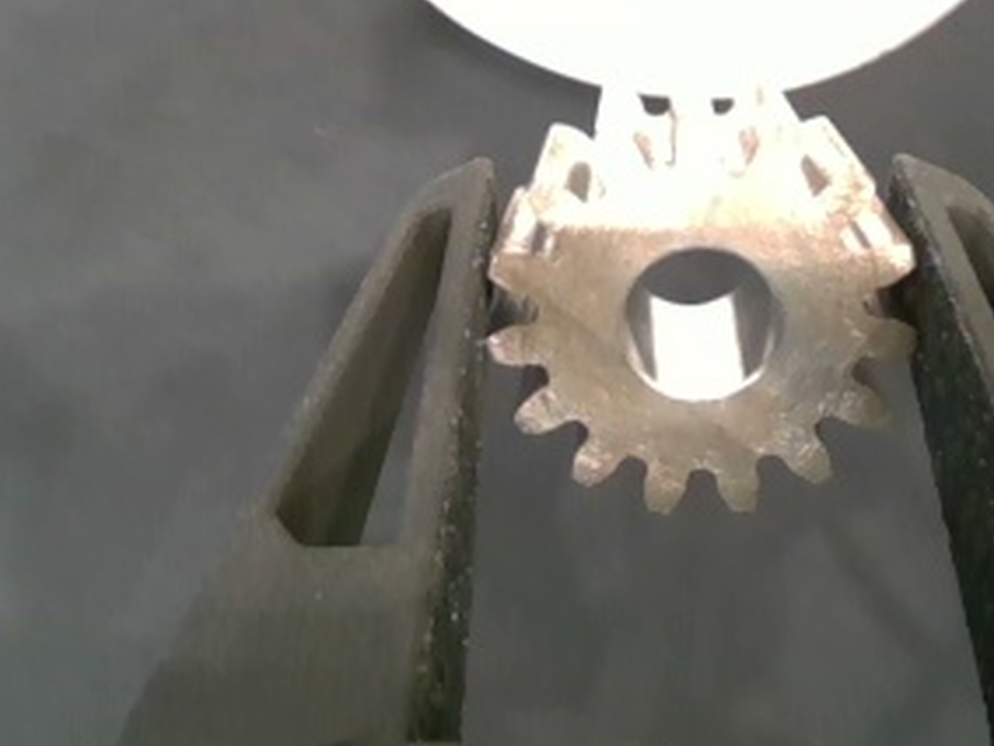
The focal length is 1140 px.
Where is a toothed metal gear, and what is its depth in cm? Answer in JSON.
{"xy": [701, 373], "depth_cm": 11.5}
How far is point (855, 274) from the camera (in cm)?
10.8
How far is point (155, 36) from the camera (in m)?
0.210
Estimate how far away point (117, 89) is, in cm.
21.3
